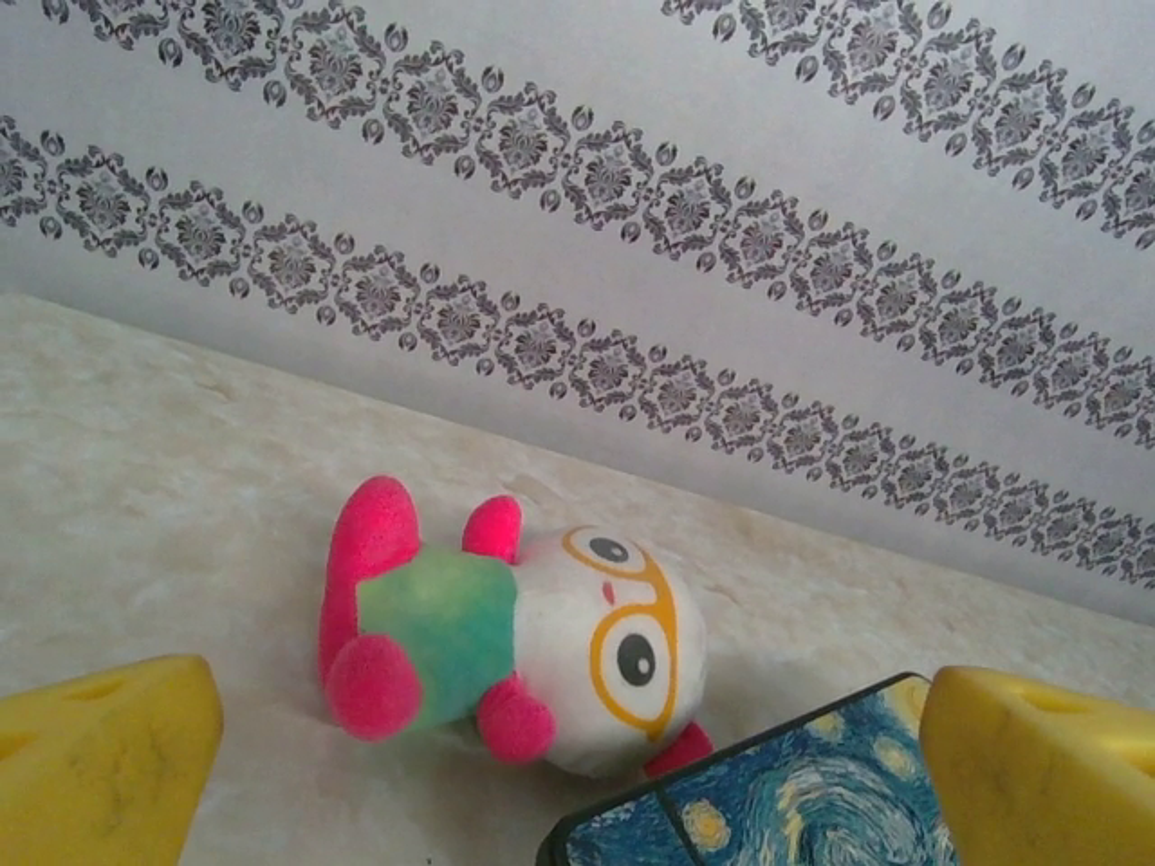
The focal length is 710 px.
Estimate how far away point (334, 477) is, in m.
0.441
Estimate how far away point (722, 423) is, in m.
0.581
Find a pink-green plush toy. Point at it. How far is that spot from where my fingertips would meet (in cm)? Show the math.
Where the fingertips would meet: pixel (571, 698), depth ≈ 9.4 cm
Pink-green plush toy: pixel (560, 639), depth ≈ 31.1 cm
Ahead = object depth − fingertip depth = 31.1 − 9.4 = 21.7 cm
Right of the fingertips ≈ -0.3 cm
Down from the fingertips ≈ 5.3 cm
Straight-line distance = √(ahead² + right² + down²) = √(21.7² + (-0.3)² + 5.3²) = 22.3 cm
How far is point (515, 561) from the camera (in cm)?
35.5
